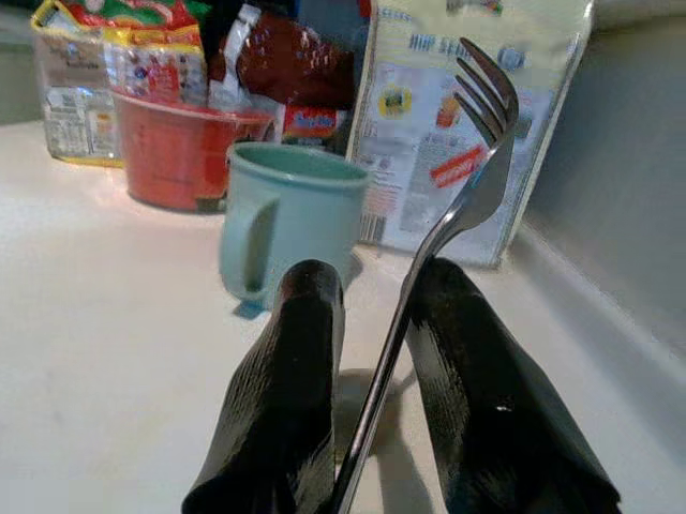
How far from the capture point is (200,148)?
0.33m

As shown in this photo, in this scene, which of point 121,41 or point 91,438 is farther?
point 121,41

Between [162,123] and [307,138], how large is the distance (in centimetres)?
13.1

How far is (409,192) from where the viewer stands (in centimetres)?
33.9

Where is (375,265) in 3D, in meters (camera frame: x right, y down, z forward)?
(0.027, 0.009, 0.333)

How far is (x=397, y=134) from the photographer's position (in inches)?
12.75

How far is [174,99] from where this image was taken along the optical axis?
1.367ft

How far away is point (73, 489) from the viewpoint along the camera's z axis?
0.13 metres

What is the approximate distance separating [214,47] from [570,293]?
1.280ft

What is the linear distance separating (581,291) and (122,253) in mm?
295

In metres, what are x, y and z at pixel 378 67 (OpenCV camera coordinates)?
(0.028, -0.134, 0.313)

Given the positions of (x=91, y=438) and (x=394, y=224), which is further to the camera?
(x=394, y=224)

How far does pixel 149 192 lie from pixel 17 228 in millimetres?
94

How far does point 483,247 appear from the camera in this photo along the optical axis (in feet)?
1.15

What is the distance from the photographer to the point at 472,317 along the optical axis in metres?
0.08

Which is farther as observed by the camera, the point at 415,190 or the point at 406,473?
the point at 415,190

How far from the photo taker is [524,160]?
317 millimetres

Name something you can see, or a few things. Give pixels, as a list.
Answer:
- metal fork (492,184)
